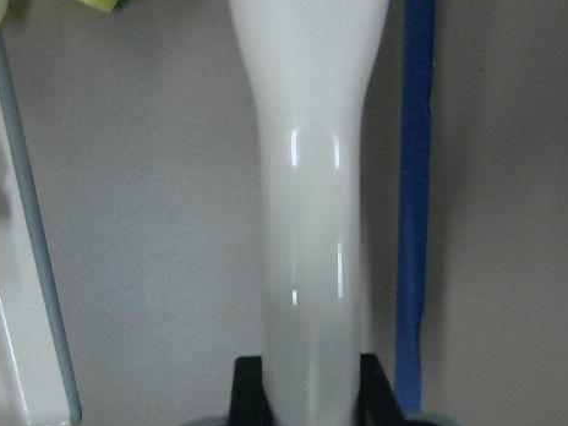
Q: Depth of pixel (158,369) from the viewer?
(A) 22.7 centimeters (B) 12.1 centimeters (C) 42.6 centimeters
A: (A)
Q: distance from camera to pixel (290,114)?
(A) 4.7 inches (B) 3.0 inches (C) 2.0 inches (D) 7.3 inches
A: (A)
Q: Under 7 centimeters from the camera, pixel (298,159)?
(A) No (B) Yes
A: (A)
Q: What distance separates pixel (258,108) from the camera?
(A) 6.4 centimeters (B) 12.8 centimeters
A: (B)
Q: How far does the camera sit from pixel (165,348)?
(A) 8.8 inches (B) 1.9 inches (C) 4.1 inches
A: (A)
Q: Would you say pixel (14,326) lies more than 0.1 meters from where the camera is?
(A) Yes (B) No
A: (A)
